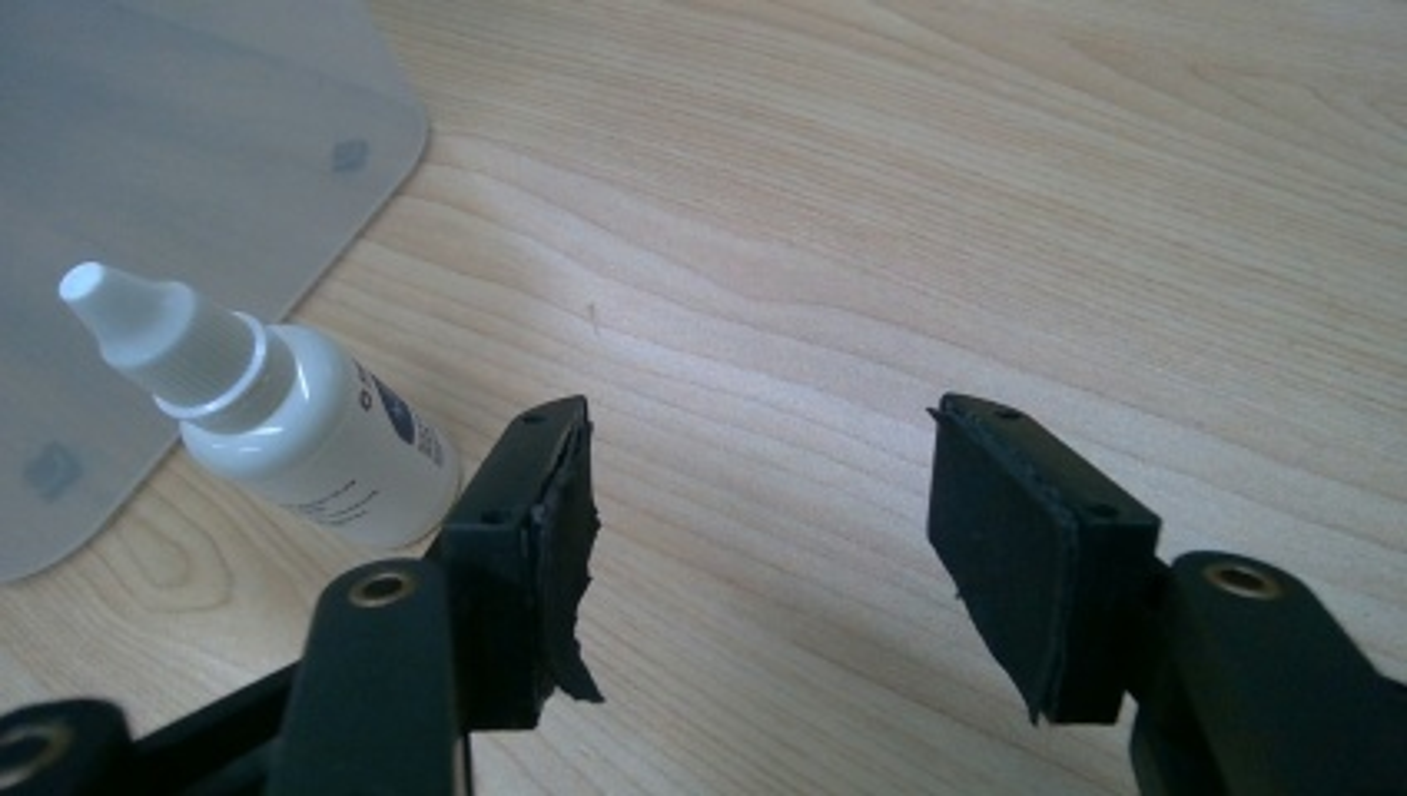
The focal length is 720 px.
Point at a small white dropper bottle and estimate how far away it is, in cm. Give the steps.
Position in the image: (300, 426)
Endpoints: (216, 471), (289, 326)
Size in pixels = √((289 − 216)² + (471 − 326)²) = 162 px
Real size ≈ 2.7 cm
Distance from the camera = focal length × real size / size in pixels = 720 × 2.7 / 162 = 12.0 cm
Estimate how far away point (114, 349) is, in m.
0.10
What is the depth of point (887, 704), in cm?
13.4
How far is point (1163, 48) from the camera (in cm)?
19.4
